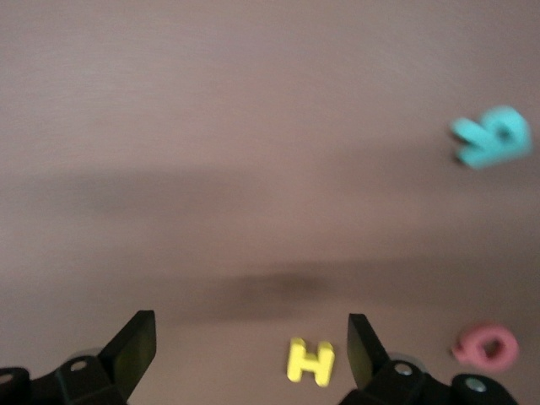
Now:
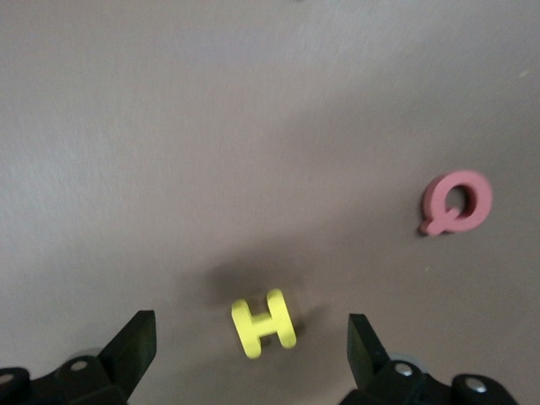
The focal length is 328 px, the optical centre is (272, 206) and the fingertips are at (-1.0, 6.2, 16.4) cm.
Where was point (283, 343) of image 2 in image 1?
[317, 382]
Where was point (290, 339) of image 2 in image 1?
[323, 381]
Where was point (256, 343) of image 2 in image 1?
[298, 373]
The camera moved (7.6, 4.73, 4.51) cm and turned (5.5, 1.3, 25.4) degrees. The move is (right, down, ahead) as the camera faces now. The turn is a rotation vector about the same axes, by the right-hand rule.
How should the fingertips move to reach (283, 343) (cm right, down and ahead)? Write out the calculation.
Match in image 1: (317, 382)
Lens distortion: small
With the camera's turn undone = (317, 382) rotated by (-5.5, -1.3, -25.4) degrees = (393, 385)
Parallax in x = 393 − 283 = 110 px
Pixels from centre = 393 − 272 = 121 px
Depth = (focal length × move right − pixels from centre × move ahead) / parallax = (328 × 7.6 − 121 × 4.51) / 110 = (2492.8 − 545.71) / 110 = 1947.09 / 110 = 17.7 cm
Right of the camera = (x − centre x) × depth / focal length = (283 − 272) × 17.7 / 328 = 0.6 cm
Down from the camera = (y − centre y) × depth / focal length = (343 − 206) × 17.7 / 328 = 7.4 cm
From the fingertips = (right, down, depth) − fingertips = (0.6, 7.4, 17.7) − (-1.0, 6.2, 16.4) = (1.6, 1.2, 1.3) cm
If I closed now, would that point be between the fingertips? maybe
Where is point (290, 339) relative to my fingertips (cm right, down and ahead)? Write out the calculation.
Match in image 1: (323, 381)
Lens distortion: small
With the camera's turn undone = (323, 381) rotated by (-5.5, -1.3, -25.4) degrees = (399, 381)
Parallax in x = 399 − 290 = 109 px
Pixels from centre = 399 − 272 = 127 px
Depth = (focal length × move right − pixels from centre × move ahead) / parallax = (328 × 7.6 − 127 × 4.51) / 109 = (2492.8 − 572.77) / 109 = 1920.03 / 109 = 17.6 cm
Right of the camera = (x − centre x) × depth / focal length = (290 − 272) × 17.6 / 328 = 1.0 cm
Down from the camera = (y − centre y) × depth / focal length = (339 − 206) × 17.6 / 328 = 7.1 cm
From the fingertips = (right, down, depth) − fingertips = (1.0, 7.1, 17.6) − (-1.0, 6.2, 16.4) = (2.0, 0.9, 1.2) cm
If I closed now, would that point be between the fingertips? maybe
